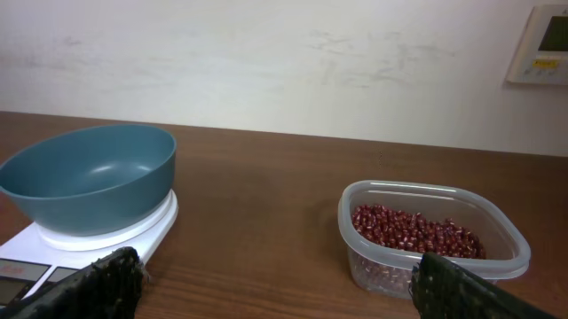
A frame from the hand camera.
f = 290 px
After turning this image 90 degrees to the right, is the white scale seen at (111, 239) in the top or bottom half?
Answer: Top.
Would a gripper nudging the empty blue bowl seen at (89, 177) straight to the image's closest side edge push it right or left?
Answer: Left.
